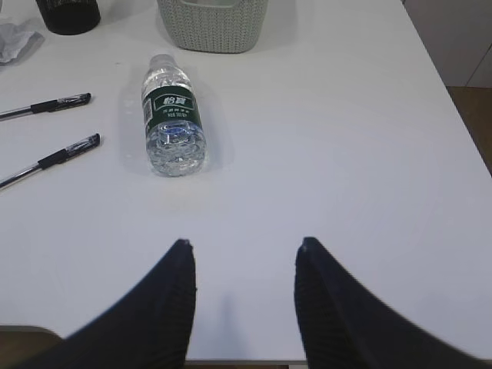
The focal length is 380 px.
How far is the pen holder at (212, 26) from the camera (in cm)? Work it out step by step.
Actual size ≈ 13.0 cm
Opposite edges: (165, 26), (260, 26)
Size in pixels = 260 - 165 = 95 px
Depth = focal length × actual size / size in pixels = 380 × 13.0 / 95 = 52.0 cm
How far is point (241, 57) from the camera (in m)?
0.53
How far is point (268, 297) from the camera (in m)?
0.33
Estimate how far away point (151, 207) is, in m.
0.38
